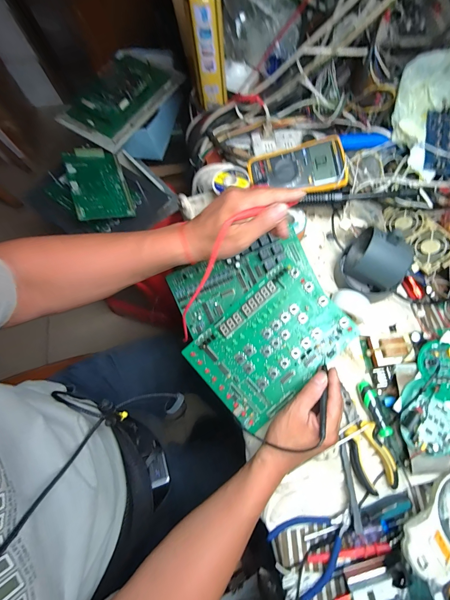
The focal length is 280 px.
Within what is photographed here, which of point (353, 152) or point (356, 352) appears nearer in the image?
point (356, 352)

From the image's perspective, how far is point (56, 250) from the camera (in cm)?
36.0

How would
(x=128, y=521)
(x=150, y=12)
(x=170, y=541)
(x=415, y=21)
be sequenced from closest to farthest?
(x=170, y=541) → (x=128, y=521) → (x=415, y=21) → (x=150, y=12)

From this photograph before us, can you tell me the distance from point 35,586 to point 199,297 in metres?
0.347

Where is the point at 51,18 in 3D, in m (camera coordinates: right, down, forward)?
(-0.731, -1.223, 1.451)

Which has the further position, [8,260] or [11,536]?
[8,260]

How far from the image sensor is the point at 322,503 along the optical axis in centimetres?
34.0

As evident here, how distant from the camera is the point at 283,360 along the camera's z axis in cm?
39.3

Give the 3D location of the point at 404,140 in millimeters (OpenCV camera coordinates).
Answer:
(337, -288, 492)

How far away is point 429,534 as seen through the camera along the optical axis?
0.894 ft

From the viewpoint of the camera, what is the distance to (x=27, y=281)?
0.351 m

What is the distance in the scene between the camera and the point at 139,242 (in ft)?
1.181

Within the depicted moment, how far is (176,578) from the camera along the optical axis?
29.4cm

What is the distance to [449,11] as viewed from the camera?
1.612ft

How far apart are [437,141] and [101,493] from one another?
75.0 centimetres

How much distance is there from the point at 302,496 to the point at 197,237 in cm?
36.2

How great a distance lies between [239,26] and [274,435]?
780 millimetres

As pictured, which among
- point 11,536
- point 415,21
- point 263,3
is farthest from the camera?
point 263,3

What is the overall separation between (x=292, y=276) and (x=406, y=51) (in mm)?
491

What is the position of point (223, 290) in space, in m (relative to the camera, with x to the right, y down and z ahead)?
(0.006, -0.011, 0.463)

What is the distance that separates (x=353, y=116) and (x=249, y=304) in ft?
1.532

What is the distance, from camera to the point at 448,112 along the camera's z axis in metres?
0.475

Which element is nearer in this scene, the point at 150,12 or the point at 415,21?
the point at 415,21
